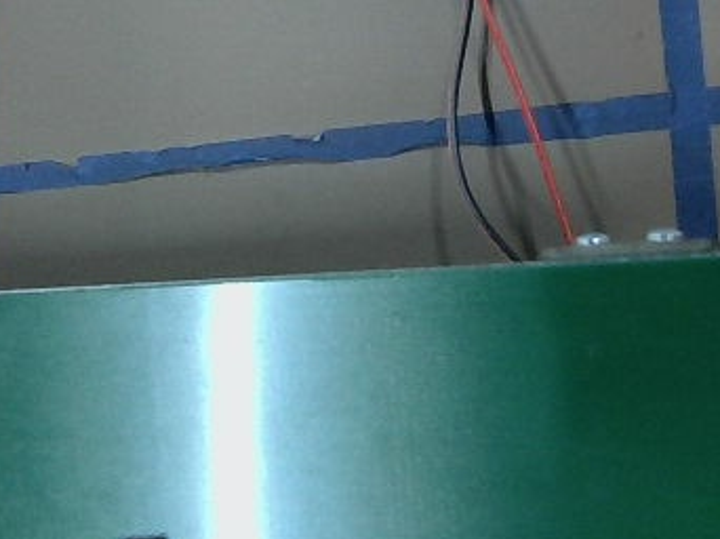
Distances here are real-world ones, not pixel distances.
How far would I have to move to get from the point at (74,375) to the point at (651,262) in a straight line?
about 14.1 centimeters

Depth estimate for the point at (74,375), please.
about 24.5 centimeters

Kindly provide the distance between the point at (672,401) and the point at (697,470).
about 1.4 centimeters

